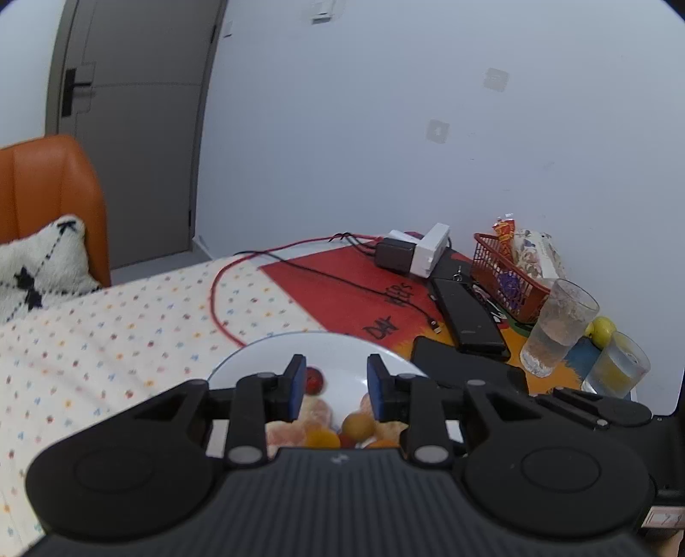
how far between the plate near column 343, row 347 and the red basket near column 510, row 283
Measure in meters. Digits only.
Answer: 0.378
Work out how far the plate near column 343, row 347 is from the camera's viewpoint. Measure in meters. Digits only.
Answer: 0.297
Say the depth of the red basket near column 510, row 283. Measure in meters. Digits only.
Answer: 0.514
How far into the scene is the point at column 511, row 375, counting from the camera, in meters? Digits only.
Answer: 0.346
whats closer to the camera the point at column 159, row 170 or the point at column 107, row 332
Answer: point at column 107, row 332
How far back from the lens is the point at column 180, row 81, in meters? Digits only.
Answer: 1.247
